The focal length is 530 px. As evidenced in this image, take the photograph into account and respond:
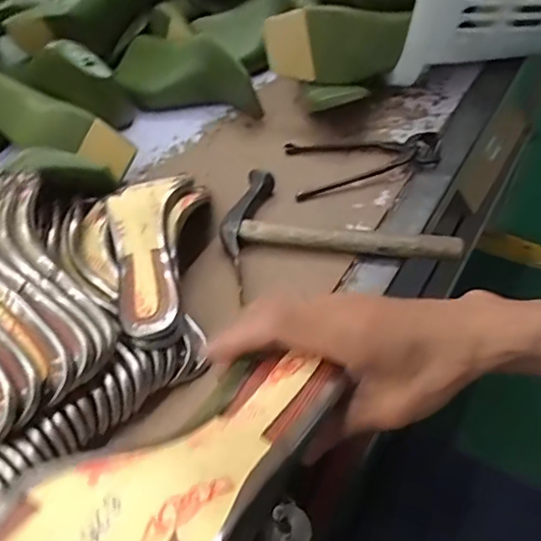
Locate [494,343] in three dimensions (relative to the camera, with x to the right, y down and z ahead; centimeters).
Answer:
(11.9, 3.9, 27.6)

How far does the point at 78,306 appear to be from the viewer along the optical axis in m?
0.419

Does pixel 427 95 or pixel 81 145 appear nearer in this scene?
pixel 81 145

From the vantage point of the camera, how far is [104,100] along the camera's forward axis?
706 millimetres

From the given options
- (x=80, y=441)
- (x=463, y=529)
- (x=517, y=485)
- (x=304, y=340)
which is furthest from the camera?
(x=517, y=485)

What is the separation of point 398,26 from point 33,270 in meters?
0.463

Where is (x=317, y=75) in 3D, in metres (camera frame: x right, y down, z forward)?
(0.055, -0.224, 0.617)

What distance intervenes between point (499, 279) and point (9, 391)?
1184 mm

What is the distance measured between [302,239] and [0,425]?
0.939ft

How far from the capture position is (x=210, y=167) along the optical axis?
2.020 ft

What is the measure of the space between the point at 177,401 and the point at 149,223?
0.156 meters

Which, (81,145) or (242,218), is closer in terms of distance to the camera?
(242,218)

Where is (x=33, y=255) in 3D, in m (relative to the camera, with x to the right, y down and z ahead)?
(-0.187, -0.011, 0.433)

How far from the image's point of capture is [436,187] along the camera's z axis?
555 millimetres

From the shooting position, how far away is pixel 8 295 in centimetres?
40.7

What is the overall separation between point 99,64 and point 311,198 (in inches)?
11.90

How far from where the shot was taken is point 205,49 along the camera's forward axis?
623mm

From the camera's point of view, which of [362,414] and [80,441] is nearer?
[362,414]

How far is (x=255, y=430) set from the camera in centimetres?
23.1

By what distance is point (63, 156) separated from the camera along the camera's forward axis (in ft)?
1.753

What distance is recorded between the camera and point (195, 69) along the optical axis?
63.4 cm

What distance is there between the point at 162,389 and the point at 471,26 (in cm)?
50.8

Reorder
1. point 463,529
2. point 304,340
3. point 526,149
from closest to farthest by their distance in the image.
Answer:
1. point 304,340
2. point 463,529
3. point 526,149
